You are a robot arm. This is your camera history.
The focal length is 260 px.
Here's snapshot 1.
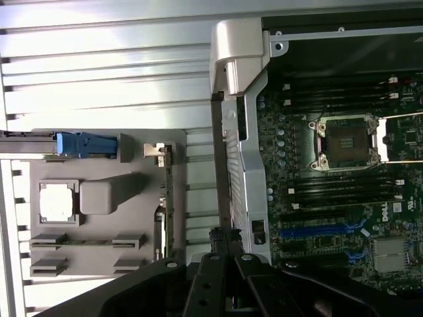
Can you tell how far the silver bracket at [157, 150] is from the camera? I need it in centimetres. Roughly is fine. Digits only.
25
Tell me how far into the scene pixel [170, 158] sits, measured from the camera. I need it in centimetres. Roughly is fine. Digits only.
32
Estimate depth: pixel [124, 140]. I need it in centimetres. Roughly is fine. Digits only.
34
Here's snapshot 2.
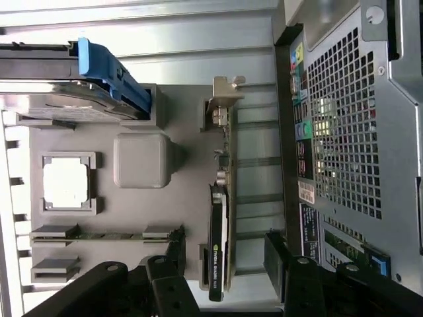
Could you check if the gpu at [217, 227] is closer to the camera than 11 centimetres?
no
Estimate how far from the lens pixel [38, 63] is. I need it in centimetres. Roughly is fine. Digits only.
12
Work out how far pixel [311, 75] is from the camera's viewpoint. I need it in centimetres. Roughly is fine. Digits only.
22
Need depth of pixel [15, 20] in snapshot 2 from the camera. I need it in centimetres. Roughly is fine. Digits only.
27
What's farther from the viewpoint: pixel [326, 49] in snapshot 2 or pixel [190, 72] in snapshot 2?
pixel [190, 72] in snapshot 2
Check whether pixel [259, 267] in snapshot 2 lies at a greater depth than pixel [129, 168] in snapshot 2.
yes
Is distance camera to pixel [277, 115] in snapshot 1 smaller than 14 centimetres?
no
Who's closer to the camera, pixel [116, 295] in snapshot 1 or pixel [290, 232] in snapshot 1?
pixel [116, 295] in snapshot 1
